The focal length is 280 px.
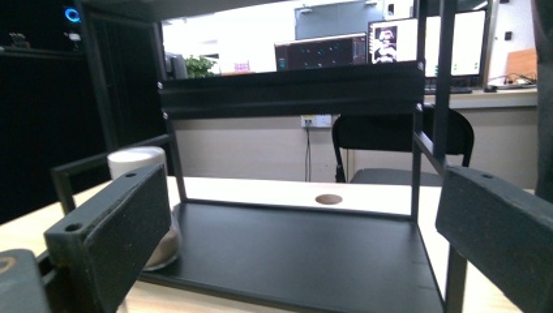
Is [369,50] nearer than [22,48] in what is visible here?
No

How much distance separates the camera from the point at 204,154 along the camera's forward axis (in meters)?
2.03

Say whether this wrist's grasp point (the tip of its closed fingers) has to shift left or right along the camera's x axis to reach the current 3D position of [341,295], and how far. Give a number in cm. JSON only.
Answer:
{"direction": "right", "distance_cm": 5.9}

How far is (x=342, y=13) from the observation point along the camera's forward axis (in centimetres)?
391.1

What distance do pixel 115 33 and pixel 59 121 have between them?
588mm

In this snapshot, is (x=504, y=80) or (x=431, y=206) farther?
(x=504, y=80)

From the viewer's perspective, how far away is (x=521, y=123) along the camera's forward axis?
147.1 centimetres

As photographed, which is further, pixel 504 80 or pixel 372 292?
pixel 504 80

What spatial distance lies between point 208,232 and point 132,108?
1582mm

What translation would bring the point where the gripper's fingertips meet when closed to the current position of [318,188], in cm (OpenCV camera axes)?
(8.2, 6.0, 49.3)

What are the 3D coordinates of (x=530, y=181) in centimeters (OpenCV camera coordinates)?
(137.2, 13.4, 152.4)

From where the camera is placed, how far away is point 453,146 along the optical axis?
986mm

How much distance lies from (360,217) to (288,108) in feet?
0.67

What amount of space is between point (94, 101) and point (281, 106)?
66.02 inches

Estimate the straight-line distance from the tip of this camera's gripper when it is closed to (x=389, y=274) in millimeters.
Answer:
272

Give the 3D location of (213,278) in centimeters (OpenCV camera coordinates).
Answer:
(-7.2, 13.9, 32.6)

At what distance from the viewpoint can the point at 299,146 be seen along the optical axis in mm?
1824

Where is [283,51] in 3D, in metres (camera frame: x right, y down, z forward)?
(0.058, -0.781, 2.101)

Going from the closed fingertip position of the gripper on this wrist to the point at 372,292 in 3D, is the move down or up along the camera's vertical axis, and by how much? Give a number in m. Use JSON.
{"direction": "down", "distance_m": 0.135}

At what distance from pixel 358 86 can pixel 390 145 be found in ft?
2.55

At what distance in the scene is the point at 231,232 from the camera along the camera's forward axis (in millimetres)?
428

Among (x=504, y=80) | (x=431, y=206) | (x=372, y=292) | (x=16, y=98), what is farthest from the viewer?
(x=504, y=80)

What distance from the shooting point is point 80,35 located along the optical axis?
5.350ft

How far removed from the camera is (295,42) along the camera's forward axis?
2061 millimetres

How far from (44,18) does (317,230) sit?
1.82 meters

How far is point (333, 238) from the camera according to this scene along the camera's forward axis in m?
0.40

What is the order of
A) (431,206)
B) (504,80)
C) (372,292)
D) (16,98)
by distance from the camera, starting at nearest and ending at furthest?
(372,292)
(431,206)
(16,98)
(504,80)
